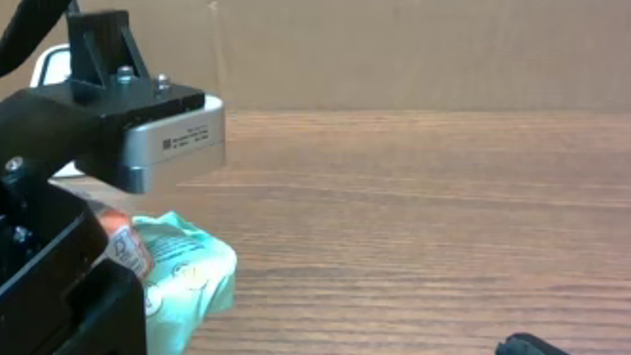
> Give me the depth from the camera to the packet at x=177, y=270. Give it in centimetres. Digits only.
20.9
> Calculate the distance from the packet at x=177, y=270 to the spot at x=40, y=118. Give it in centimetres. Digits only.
6.9
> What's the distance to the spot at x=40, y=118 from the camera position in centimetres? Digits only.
18.2
